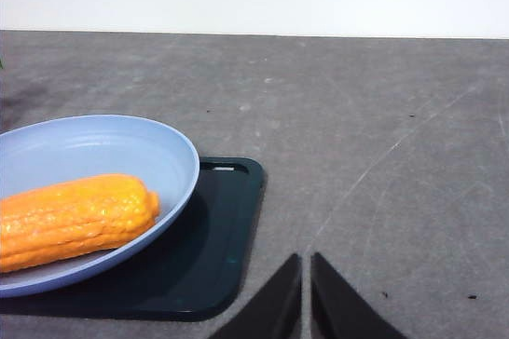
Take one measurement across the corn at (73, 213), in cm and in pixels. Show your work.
Actual size: about 4.7 cm
Opposite edges: (66, 182), (83, 255)
Size in pixels = sqrt((83 - 66)^2 + (255 - 182)^2) = 75 px
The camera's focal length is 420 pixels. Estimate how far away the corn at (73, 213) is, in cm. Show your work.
Distance = focal length * actual size / size in pixels = 420 * 4.7 / 75 = 26.3 cm
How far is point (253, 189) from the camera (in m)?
0.335
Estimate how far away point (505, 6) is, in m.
0.665
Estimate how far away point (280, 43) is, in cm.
67.4
